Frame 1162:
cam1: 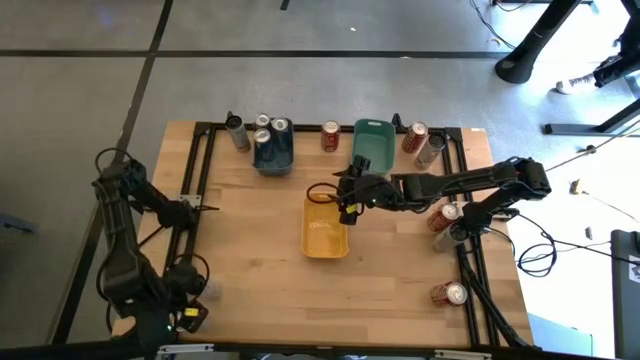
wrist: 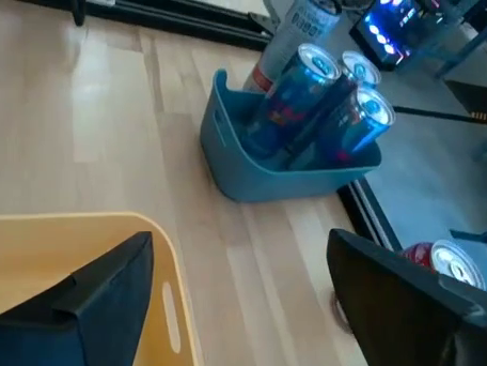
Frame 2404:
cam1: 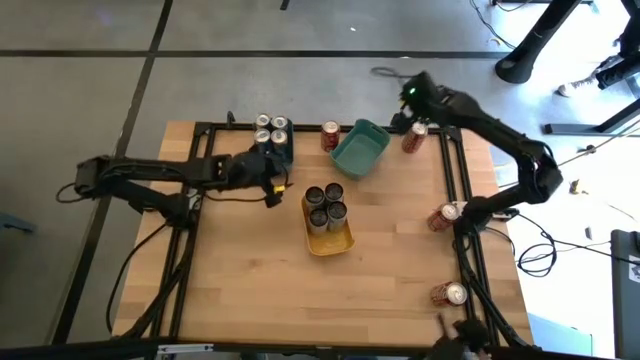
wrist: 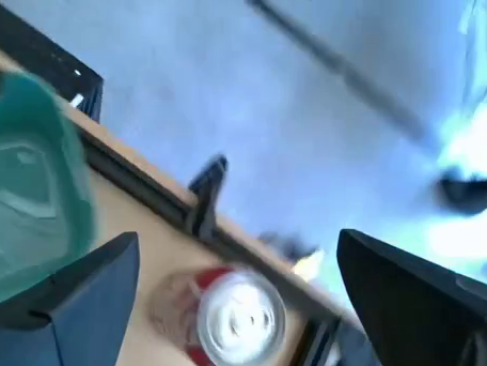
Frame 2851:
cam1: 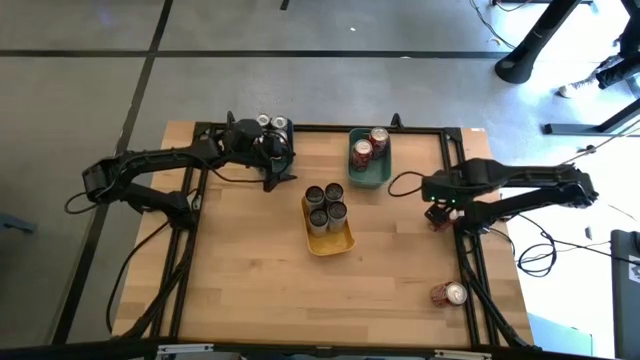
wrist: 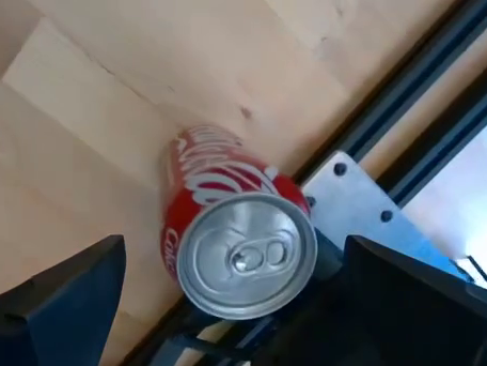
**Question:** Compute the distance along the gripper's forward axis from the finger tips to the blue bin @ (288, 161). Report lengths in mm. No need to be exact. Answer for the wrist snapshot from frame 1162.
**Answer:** 333 millimeters.

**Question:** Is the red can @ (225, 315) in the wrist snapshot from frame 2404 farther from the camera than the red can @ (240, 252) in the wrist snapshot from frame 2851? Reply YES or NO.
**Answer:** YES.

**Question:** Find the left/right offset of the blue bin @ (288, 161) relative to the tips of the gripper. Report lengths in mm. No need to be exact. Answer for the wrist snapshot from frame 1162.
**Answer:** 91 millimeters right.

